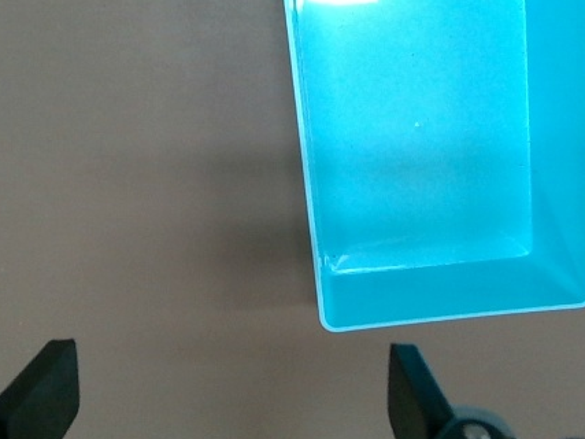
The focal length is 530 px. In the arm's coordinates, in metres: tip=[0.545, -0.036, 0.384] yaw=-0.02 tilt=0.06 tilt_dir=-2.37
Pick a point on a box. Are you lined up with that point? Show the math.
Box: at (434, 121)
Going straight down, the gripper lands at: (275, 162)
Error right in the picture ≈ 0.159 m
Error up in the picture ≈ 0.041 m
Picture right, in the arm's axes = (cos(yaw), sin(yaw)) = (cos(-0.02), sin(-0.02)) = (1.000, -0.020)
Picture up, in the arm's axes = (-sin(yaw), cos(yaw)) = (0.020, 1.000)
Move = error right × picture right + error up × picture up = 0.159 × (1.000, -0.020) + 0.041 × (0.020, 1.000) = (0.160, 0.038) m
Target = tip + move = (0.545, -0.036) + (0.160, 0.038) = (0.705, 0.002) m
Length of the move = √(0.160² + 0.038²) = 0.164 m
Lined up (within 0.02 m)? 0.164 ≥ 0.02, so no
